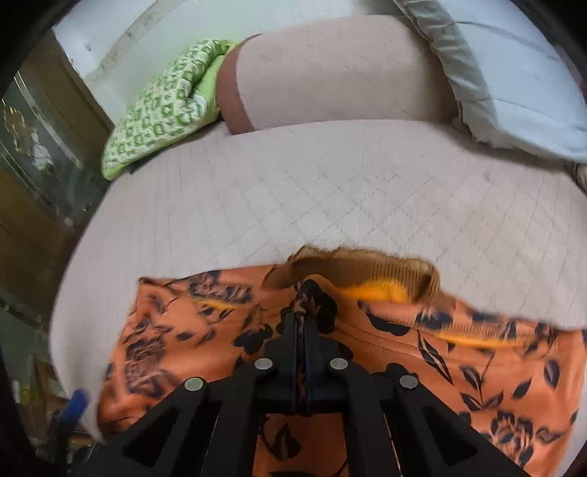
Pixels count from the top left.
<question>depth check: the spot at pixel column 327, row 394 vs the ribbed tan neckband located at column 367, row 268, which is farther
A) the spot at pixel column 327, row 394
B) the ribbed tan neckband located at column 367, row 268</question>
<answer>B</answer>
<question>Please tell me the depth of the spot at pixel column 402, row 213 as seen from the camera.
A) 9.1 inches
B) 4.3 inches</question>
<answer>A</answer>
<question>Next, the distance between the pale quilted bed cover located at column 330, row 191 and the ribbed tan neckband located at column 367, row 268.
A) 2.9 inches
B) 6.1 inches</question>
<answer>B</answer>
<question>Please report the distance between the lens and the pale quilted bed cover located at column 330, row 191.
A) 6.6 inches
B) 11.0 inches</question>
<answer>B</answer>
<question>How far off is the spot at pixel column 436, row 172 from whoever took this picture?
A) 9.7 inches
B) 15.3 inches</question>
<answer>A</answer>
<question>Which is farther out, the spot at pixel column 341, row 264 or the spot at pixel column 190, row 242?
A) the spot at pixel column 190, row 242
B) the spot at pixel column 341, row 264</question>
<answer>A</answer>
<question>From this vantage point, how far off is the spot at pixel column 212, row 177?
A) 2.5 inches
B) 4.5 inches
C) 14.5 inches
D) 8.1 inches</question>
<answer>C</answer>
